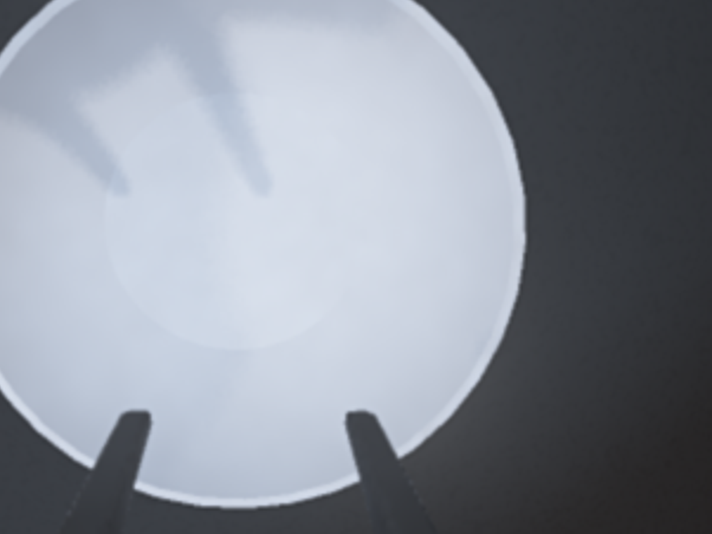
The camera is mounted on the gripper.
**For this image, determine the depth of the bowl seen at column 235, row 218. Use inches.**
5.8 in.

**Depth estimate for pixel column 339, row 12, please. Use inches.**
4.5 in.

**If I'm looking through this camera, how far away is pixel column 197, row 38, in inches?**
4.8 in.

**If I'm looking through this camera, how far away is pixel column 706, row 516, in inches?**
9.5 in.

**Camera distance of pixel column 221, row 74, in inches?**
5.2 in.

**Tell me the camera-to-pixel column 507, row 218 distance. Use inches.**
5.0 in.

